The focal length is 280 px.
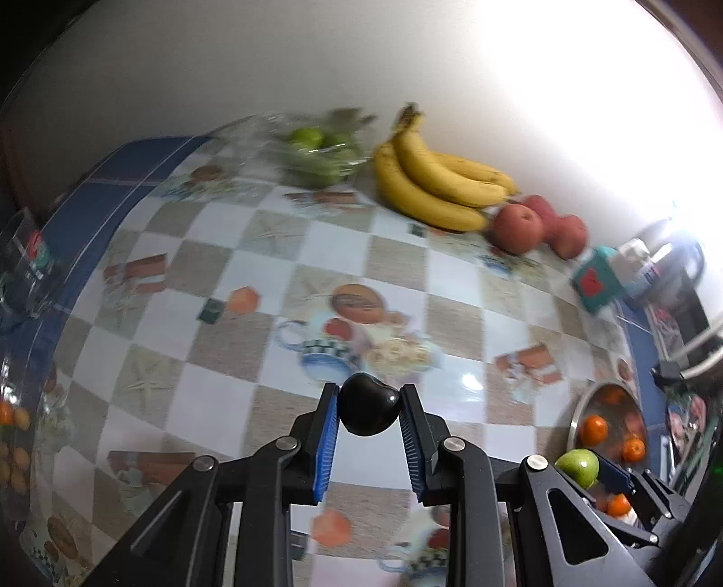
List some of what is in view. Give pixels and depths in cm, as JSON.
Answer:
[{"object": "small dark plum", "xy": [367, 410], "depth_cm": 10.7}]

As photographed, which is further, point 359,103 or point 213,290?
point 359,103

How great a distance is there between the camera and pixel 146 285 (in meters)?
0.215

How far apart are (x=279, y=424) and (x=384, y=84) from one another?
45.1 cm

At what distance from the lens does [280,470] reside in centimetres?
6.4

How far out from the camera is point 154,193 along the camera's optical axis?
0.271m

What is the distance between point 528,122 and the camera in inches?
11.93

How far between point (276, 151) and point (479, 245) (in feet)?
0.952

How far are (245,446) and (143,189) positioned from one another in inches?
15.04

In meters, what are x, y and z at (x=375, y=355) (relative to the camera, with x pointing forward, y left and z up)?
(0.235, -0.008, -0.032)

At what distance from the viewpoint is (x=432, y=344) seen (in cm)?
25.2

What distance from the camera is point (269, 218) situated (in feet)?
0.930

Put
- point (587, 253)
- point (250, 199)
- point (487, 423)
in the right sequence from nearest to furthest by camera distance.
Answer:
point (487, 423) → point (250, 199) → point (587, 253)

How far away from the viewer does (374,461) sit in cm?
19.2

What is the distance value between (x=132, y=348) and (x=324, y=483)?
0.232 metres

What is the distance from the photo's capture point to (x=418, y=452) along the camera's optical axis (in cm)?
7.4

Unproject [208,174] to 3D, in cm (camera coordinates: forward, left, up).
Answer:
(30.9, 22.2, 20.3)

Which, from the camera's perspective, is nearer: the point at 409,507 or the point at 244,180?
the point at 409,507
